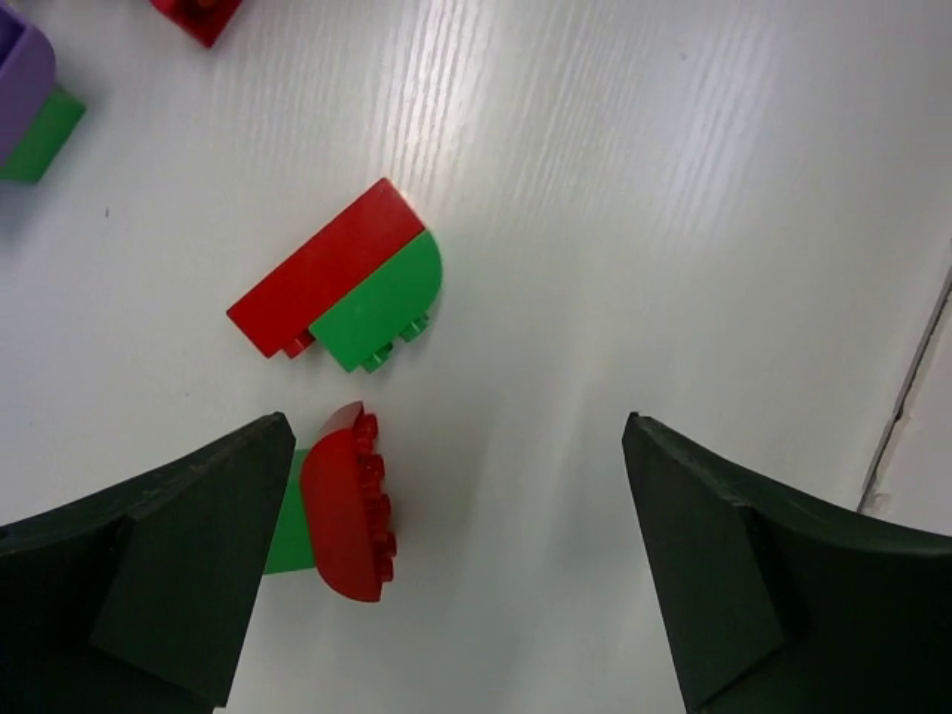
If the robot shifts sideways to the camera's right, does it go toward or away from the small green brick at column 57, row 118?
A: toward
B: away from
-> B: away from
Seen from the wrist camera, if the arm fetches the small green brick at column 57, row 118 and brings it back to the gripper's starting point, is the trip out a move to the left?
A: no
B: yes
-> B: yes
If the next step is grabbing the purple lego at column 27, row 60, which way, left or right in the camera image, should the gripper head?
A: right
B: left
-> B: left
